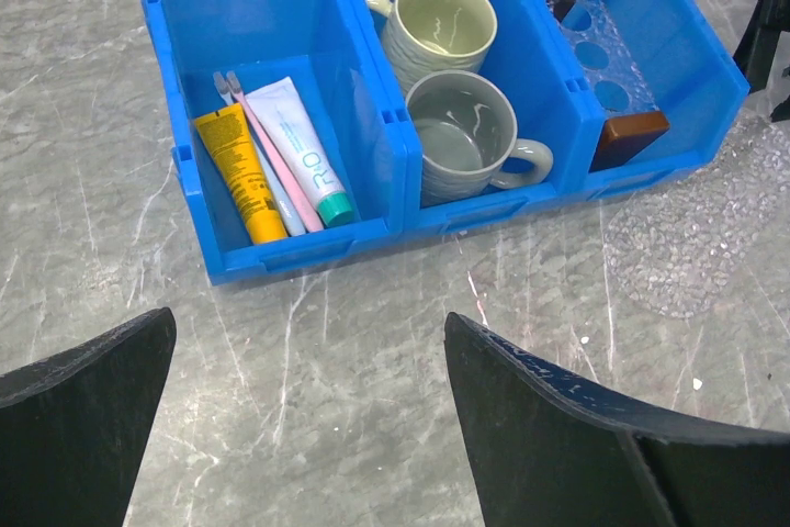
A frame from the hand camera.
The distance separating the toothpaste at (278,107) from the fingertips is 0.333 metres.
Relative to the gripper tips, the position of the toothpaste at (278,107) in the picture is higher.
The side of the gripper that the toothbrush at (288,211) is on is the left.
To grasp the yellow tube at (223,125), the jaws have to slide left.
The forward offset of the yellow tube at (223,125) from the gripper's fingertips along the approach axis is 0.284 metres.
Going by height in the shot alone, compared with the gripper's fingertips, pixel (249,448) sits lower.
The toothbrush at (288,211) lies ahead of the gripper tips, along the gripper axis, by 0.215 metres.
